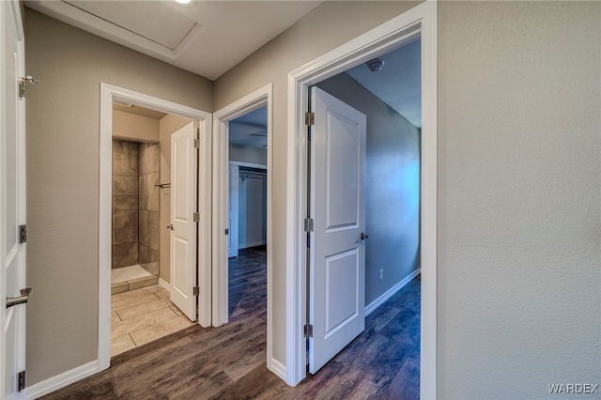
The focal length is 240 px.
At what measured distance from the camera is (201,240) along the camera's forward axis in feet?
7.73

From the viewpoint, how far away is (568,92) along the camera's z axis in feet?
2.58

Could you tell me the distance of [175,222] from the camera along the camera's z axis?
2.76 m

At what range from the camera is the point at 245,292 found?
3.31m

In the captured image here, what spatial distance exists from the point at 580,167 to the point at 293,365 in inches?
70.7

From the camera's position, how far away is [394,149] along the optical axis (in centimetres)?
323

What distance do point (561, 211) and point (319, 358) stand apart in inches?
65.5

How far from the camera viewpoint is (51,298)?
5.16ft

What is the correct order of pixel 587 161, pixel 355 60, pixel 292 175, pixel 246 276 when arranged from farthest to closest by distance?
1. pixel 246 276
2. pixel 292 175
3. pixel 355 60
4. pixel 587 161

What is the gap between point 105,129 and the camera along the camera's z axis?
1776 mm

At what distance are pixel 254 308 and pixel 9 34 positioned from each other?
277 centimetres

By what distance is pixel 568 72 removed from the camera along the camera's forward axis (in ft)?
2.58

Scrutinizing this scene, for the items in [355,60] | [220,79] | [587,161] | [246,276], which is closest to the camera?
[587,161]

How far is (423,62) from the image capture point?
106 centimetres

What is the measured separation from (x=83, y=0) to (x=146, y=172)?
2760mm

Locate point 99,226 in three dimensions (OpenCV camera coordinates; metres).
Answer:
(-1.50, 0.20, 1.76)

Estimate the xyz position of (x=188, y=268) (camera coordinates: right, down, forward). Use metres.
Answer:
(-1.18, 0.71, 2.46)

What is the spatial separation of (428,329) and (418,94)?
103 inches

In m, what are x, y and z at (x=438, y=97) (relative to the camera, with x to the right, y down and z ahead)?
(0.60, -0.45, 1.03)

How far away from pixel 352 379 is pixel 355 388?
8cm

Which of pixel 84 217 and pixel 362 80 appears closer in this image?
pixel 84 217

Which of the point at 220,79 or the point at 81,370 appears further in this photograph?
the point at 220,79

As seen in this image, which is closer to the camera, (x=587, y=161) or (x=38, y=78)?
(x=587, y=161)
